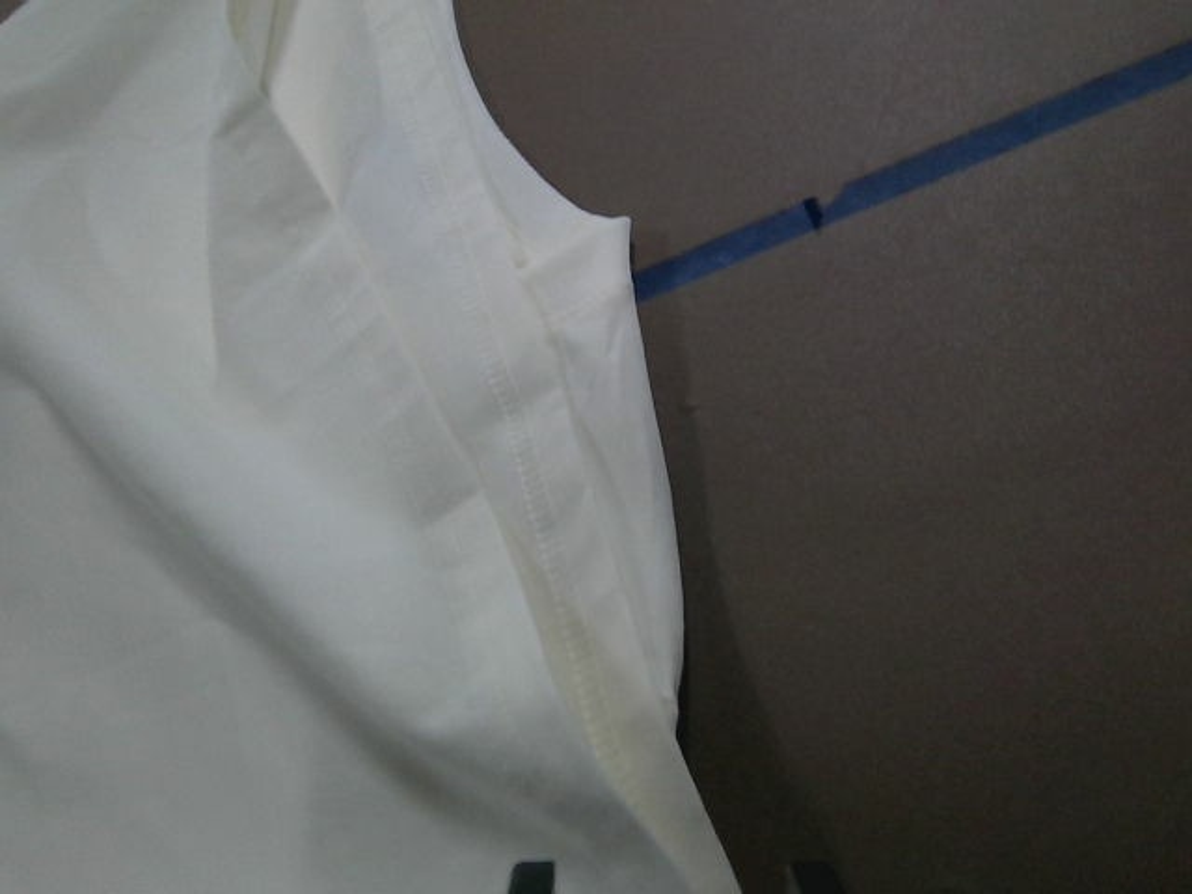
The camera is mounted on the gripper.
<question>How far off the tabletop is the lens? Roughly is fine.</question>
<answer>213 mm</answer>
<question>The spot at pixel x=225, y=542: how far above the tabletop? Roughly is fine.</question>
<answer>15 mm</answer>
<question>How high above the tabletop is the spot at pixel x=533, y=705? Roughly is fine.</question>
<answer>18 mm</answer>
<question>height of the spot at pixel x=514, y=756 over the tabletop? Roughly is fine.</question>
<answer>17 mm</answer>
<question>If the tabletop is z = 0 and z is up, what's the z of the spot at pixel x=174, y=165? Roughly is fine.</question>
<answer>0 mm</answer>
